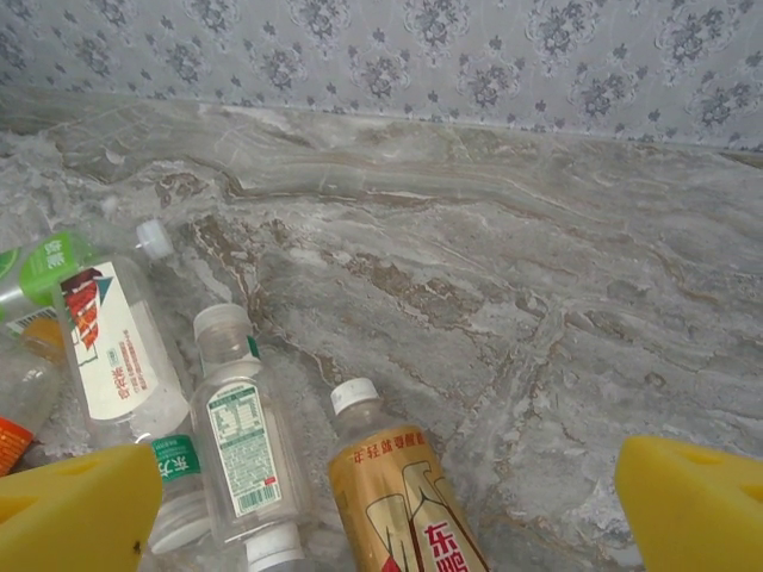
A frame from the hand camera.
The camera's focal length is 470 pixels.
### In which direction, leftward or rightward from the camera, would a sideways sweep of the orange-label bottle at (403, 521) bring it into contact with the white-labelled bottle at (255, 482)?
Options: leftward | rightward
leftward

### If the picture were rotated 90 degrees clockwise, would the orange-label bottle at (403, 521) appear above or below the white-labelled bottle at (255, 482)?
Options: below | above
below

